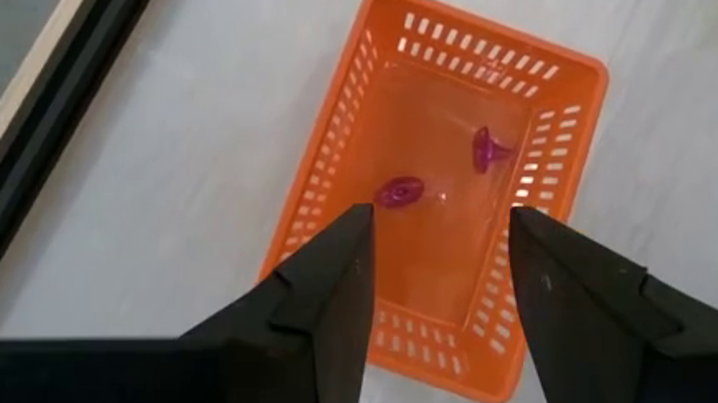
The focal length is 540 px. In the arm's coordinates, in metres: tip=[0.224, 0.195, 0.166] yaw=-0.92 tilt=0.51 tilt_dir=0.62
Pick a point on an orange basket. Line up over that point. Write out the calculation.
Orange basket: pixel (439, 205)
Where the gripper would land: (411, 224)
Error right in the picture ≈ 0.015 m
Error up in the picture ≈ 0.010 m
Picture right, in the arm's axes = (cos(yaw), sin(yaw)) = (cos(-0.92), sin(-0.92)) = (0.606, -0.796)
Picture up, in the arm's axes = (-sin(yaw), cos(yaw)) = (0.796, 0.606)
Move = error right × picture right + error up × picture up = 0.015 × (0.606, -0.796) + 0.010 × (0.796, 0.606) = (0.017, -0.006) m
Target = tip + move = (0.224, 0.195) + (0.017, -0.006) = (0.241, 0.189) m
Length of the move = √(0.017² + (-0.006)²) = 0.018 m
Lined up before the move (within 0.02 m)? 0.018 < 0.02, so yes
